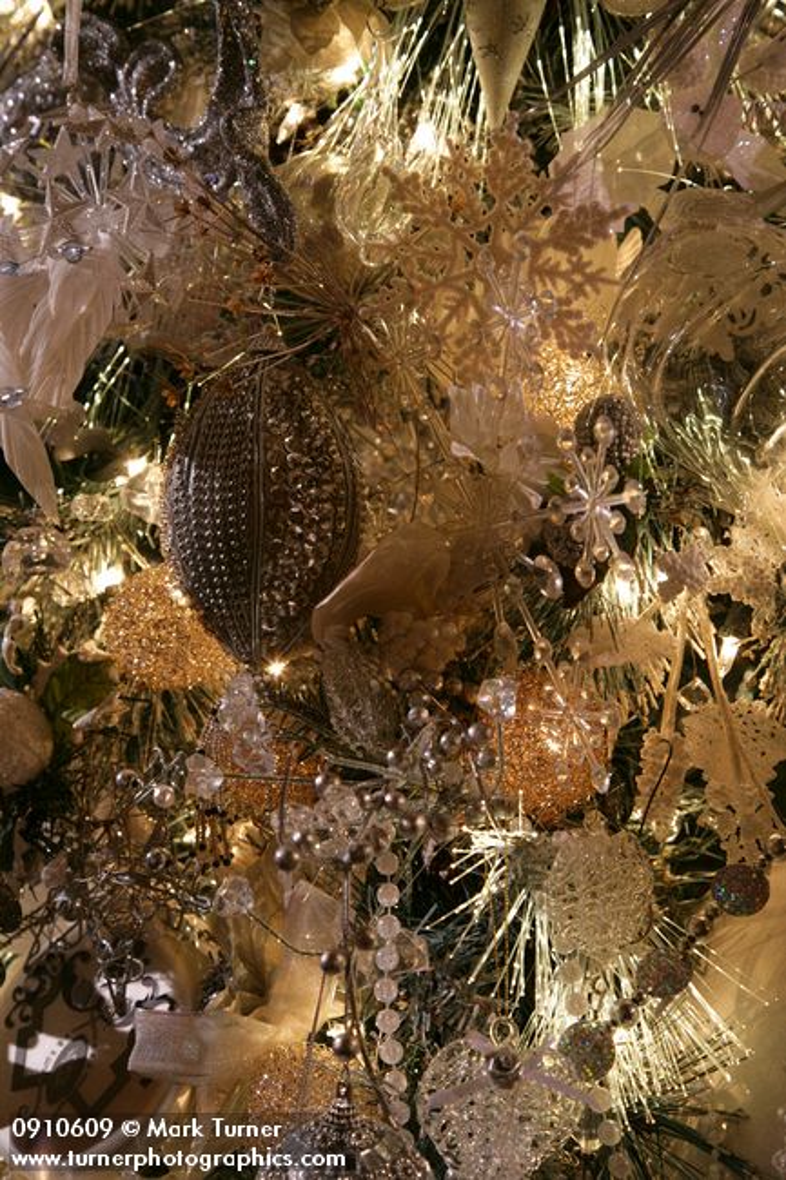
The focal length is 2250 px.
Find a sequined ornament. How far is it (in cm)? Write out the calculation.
Pixel: (260, 511)
Opposite edges: (256, 667), (267, 369)
Apparent size = sqrt((267 - 256)**2 + (667 - 369)**2) = 298 px
Real size ~ 14.9 cm
Depth = focal length * real size / apparent size = 2250 * 14.9 / 298 = 112.5 cm
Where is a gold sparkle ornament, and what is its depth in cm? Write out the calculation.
Pixel: (538, 761)
Opposite edges: (521, 674), (558, 823)
Apparent size = sqrt((558 - 521)**2 + (823 - 674)**2) = 154 px
Real size ~ 7.6 cm
Depth = focal length * real size / apparent size = 2250 * 7.6 / 154 = 111.0 cm
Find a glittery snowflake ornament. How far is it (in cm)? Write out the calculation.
Pixel: (596, 503)
Opposite edges: (592, 583), (596, 420)
Apparent size = sqrt((596 - 592)**2 + (583 - 420)**2) = 163 px
Real size ~ 7.7 cm
Depth = focal length * real size / apparent size = 2250 * 7.7 / 163 = 106.3 cm
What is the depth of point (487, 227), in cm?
114.0
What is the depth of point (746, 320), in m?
1.051
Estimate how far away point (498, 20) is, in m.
1.141
